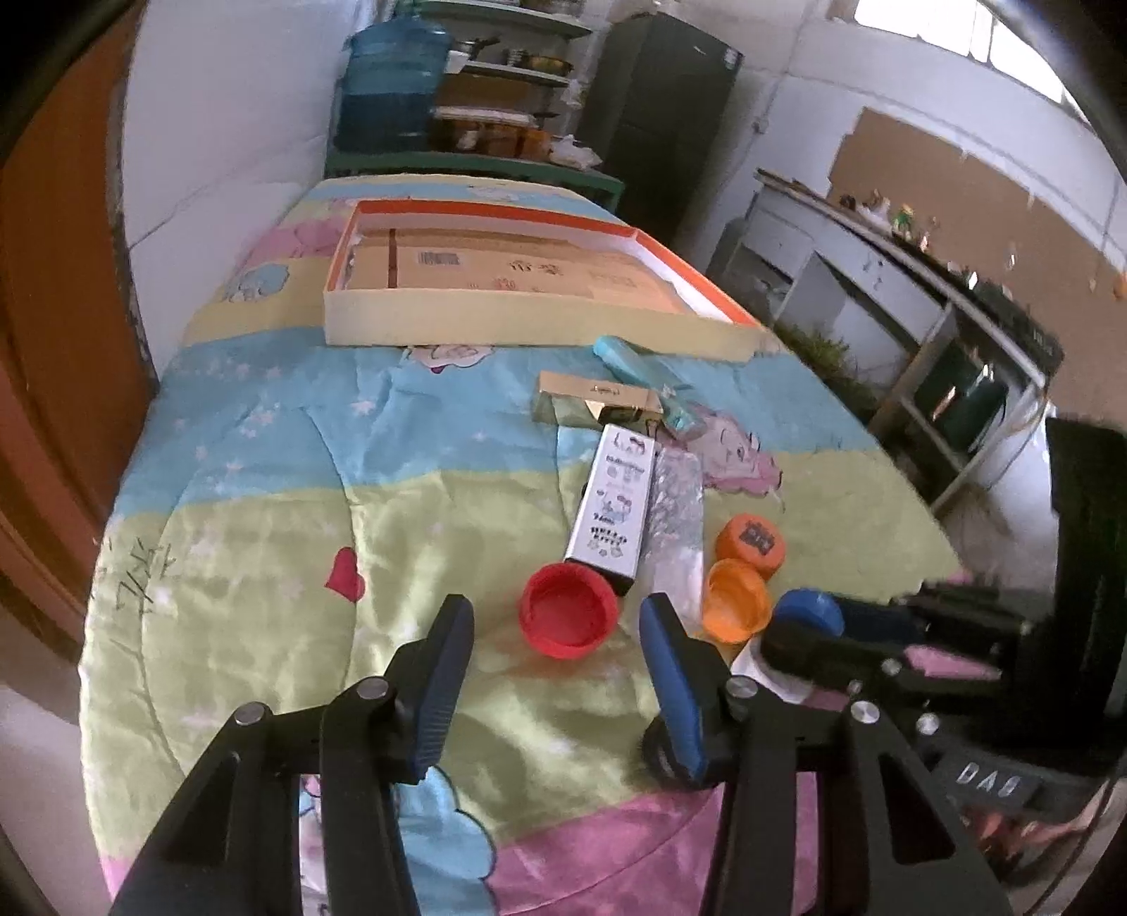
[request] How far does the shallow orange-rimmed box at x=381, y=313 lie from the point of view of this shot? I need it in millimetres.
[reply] Estimated at 193 mm.
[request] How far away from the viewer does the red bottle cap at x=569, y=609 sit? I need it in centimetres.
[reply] 13.5 cm.
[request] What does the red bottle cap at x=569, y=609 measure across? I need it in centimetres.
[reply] Close to 3.1 cm.
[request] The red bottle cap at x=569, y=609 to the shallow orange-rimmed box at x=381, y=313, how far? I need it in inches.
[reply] Somewhere around 6.6 in.
